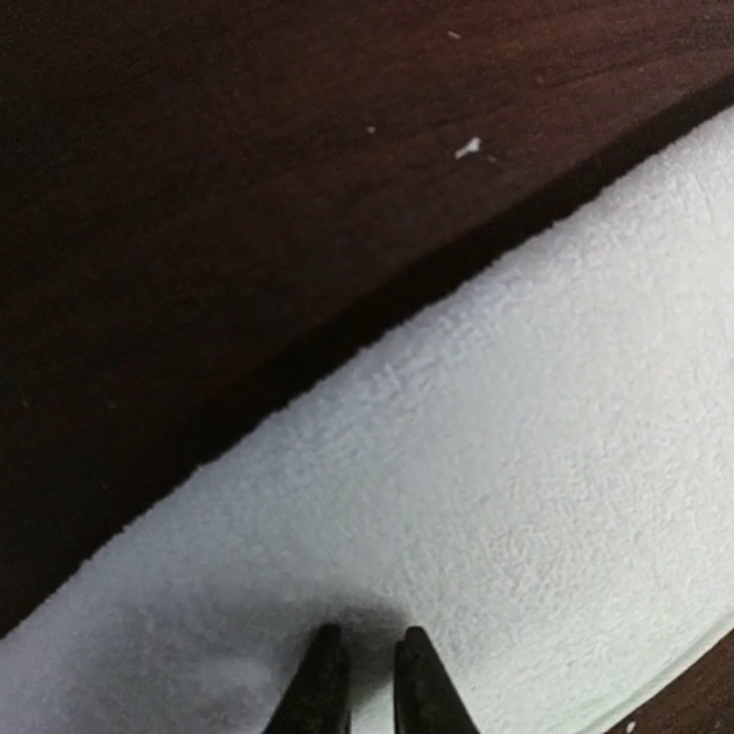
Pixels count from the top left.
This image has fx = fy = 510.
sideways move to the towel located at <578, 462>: 4cm to the right
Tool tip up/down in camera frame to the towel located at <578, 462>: up
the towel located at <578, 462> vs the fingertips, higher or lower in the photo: higher
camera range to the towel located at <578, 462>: 9cm
